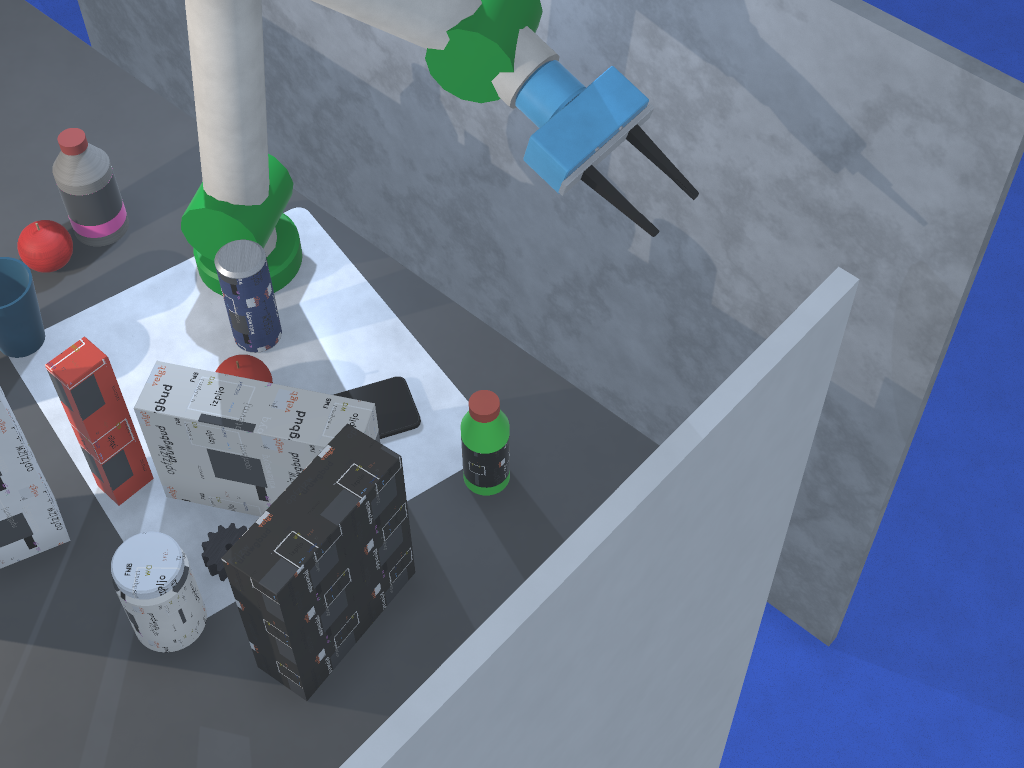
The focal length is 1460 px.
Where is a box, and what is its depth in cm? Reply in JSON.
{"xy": [323, 560], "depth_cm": 124.3}
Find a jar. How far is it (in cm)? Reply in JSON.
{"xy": [158, 591], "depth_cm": 130.5}
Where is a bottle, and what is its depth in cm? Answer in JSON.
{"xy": [89, 190], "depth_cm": 163.0}
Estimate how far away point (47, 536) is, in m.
1.447
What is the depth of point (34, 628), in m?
1.413
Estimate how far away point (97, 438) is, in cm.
140.1
